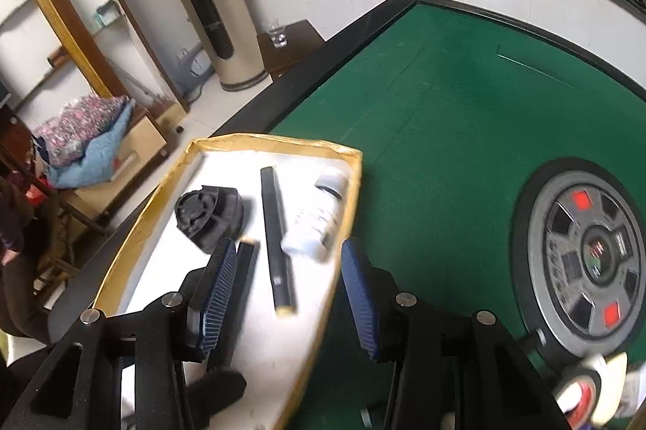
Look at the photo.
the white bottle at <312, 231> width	3 centimeters
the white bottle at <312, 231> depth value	20 centimeters
